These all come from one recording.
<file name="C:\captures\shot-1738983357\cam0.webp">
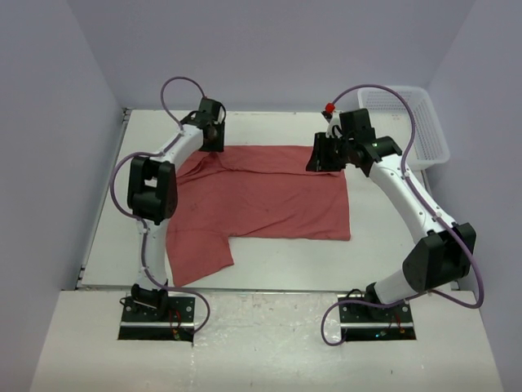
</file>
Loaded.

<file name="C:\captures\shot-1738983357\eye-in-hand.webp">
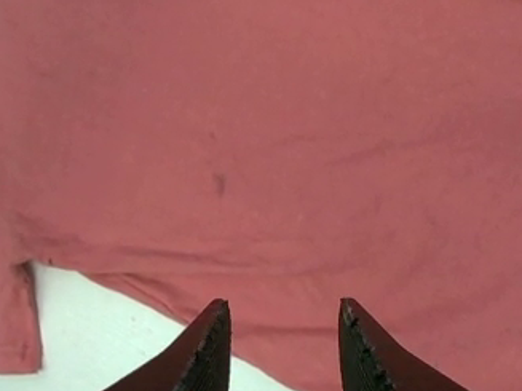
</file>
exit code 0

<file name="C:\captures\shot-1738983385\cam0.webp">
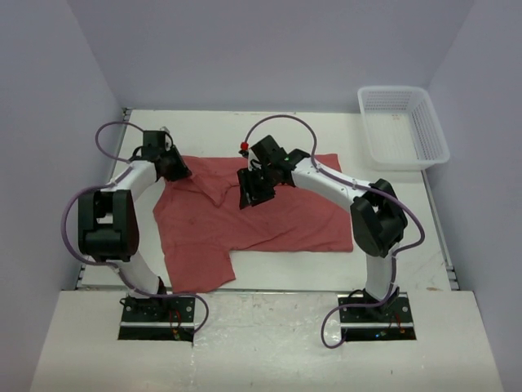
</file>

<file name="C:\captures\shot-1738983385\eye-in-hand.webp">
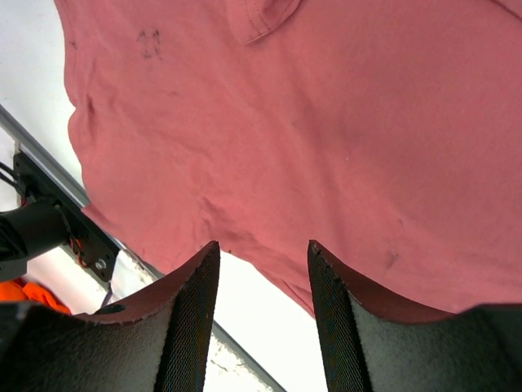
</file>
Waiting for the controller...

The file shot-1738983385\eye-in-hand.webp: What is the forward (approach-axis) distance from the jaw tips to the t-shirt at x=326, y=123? 8.7 cm
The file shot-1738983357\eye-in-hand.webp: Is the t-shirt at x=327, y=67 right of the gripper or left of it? right
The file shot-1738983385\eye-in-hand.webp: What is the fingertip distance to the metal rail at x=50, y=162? 38.9 cm
